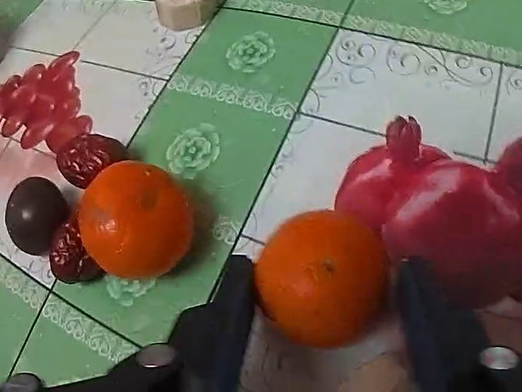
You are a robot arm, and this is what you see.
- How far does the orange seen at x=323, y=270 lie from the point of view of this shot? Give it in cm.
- About 10.6 cm
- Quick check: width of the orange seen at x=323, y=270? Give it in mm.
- About 32 mm
